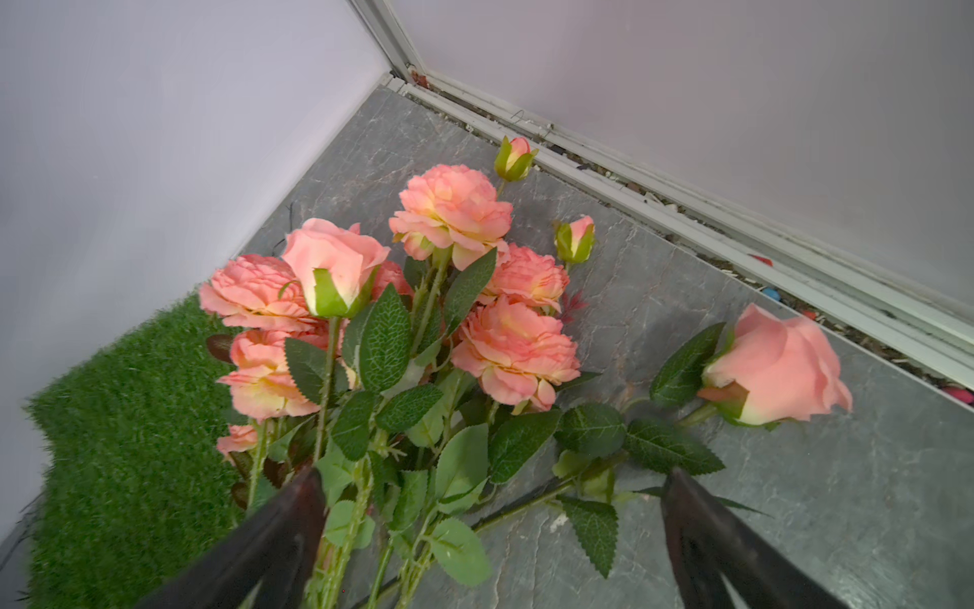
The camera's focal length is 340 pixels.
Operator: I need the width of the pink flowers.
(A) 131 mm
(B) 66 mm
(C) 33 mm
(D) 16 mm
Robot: (B) 66 mm
